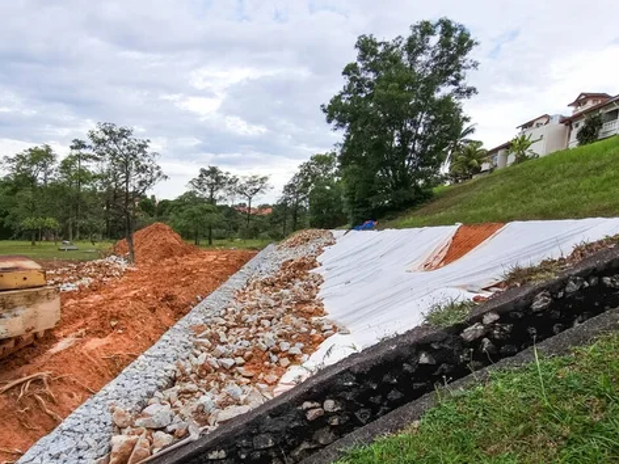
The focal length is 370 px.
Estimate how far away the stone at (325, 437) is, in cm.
249.6
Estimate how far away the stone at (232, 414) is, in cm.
332.8
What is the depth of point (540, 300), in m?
2.604
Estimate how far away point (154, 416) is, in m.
3.436
